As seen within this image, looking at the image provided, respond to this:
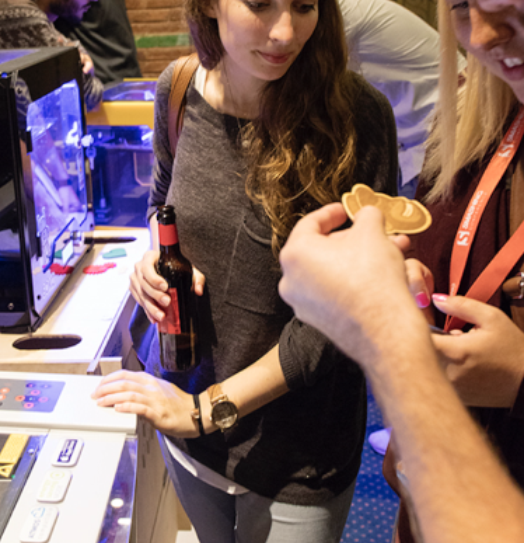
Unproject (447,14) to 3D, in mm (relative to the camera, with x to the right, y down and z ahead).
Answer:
(281, -390, 1174)

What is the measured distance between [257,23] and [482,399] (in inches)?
29.4

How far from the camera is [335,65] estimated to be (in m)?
1.43

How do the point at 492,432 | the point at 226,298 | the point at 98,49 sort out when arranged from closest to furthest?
the point at 492,432 < the point at 226,298 < the point at 98,49

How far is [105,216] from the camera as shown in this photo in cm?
276

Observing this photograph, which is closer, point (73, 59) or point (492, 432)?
point (492, 432)

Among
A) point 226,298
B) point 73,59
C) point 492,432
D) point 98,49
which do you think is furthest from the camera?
point 98,49

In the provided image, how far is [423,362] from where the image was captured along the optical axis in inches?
25.3

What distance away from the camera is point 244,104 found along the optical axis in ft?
4.73

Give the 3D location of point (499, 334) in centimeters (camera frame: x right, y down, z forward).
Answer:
(31, 8, 103)

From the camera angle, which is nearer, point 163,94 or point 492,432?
point 492,432

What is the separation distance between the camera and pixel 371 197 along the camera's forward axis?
3.67ft

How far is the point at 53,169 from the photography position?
1992 mm

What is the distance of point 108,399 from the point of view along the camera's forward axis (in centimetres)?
123

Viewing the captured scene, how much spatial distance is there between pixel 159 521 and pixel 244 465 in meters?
0.71

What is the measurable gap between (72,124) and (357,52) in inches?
44.3

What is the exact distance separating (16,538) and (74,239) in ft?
3.93

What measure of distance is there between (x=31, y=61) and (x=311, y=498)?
1120mm

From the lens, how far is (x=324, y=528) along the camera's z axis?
4.57 ft

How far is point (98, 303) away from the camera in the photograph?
1.85m

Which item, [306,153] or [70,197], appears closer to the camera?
[306,153]

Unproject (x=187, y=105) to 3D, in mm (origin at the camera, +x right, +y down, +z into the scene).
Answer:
(-149, -328, 1500)

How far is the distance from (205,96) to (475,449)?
1.03 m
